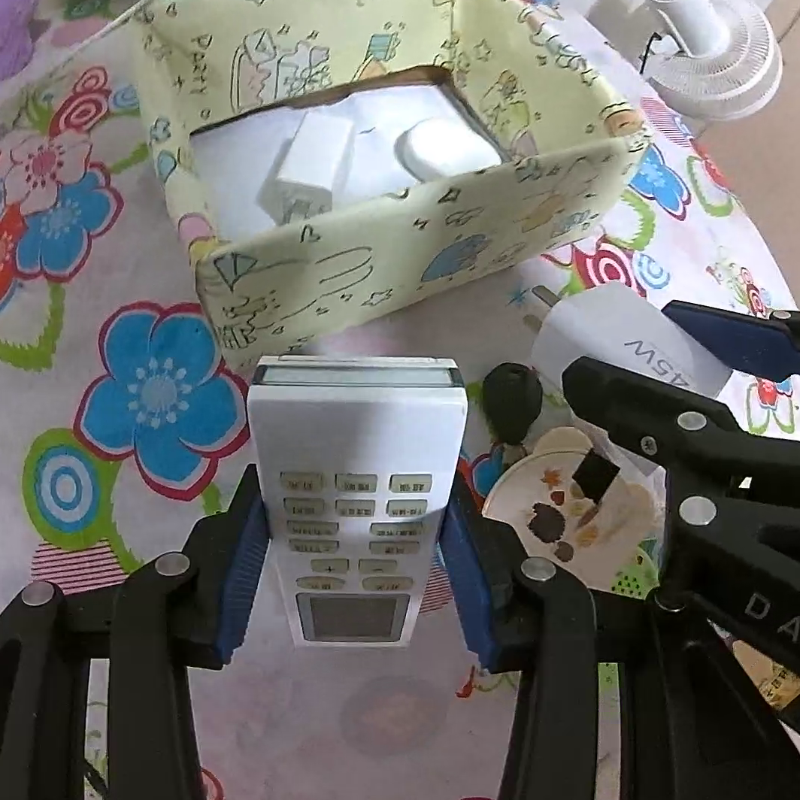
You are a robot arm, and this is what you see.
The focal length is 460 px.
Since the fabric box at <234, 49> won't move, the white remote must go to the left in the image to meet it.
In terms of distance from the viewer, the white remote is, compared with the fabric box at <234, 49>, closer.
The vertical direction in the picture that takes the white remote to the fabric box at <234, 49> is up.
